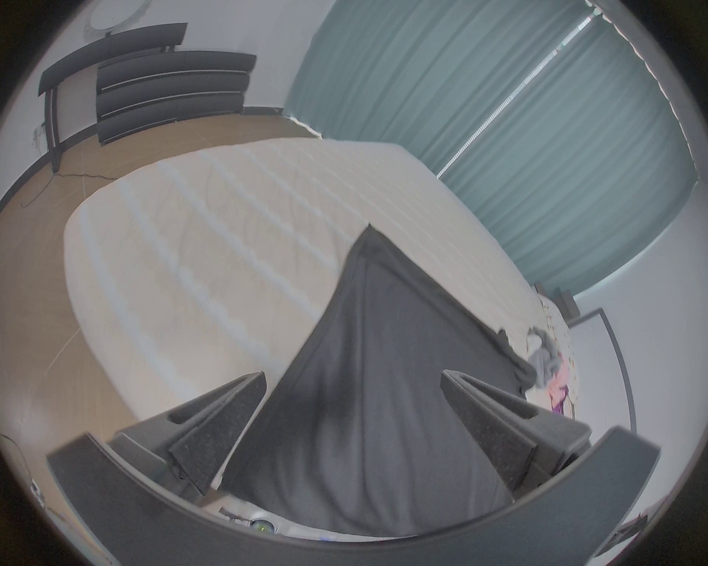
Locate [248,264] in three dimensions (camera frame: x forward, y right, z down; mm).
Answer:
(214, -127, -22)

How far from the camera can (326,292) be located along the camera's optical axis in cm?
24.9

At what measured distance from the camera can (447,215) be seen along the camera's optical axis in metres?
0.70

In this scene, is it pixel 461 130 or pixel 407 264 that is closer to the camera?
pixel 407 264

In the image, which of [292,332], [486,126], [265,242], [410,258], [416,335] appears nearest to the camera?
[292,332]

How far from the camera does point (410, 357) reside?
25.5 centimetres

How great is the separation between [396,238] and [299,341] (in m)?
0.30

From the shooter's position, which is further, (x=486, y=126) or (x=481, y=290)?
(x=486, y=126)

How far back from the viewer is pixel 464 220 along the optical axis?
822 mm

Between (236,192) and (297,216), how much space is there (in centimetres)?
10.6

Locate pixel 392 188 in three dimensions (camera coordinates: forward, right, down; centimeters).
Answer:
(54.9, 12.2, -29.2)

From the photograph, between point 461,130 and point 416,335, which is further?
point 461,130

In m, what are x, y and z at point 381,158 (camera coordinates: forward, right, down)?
(0.688, 0.115, -0.505)

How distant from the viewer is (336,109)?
1.33m

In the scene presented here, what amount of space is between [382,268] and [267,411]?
25.3 centimetres

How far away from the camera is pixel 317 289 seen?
0.25 m

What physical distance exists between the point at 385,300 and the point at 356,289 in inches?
1.97

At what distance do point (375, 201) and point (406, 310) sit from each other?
28.9 cm

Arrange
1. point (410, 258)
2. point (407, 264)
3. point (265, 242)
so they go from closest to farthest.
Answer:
point (265, 242) → point (407, 264) → point (410, 258)

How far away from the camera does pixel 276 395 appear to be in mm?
161

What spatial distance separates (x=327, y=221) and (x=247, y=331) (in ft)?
0.73

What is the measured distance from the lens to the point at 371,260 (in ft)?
1.01

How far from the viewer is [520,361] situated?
36.6cm
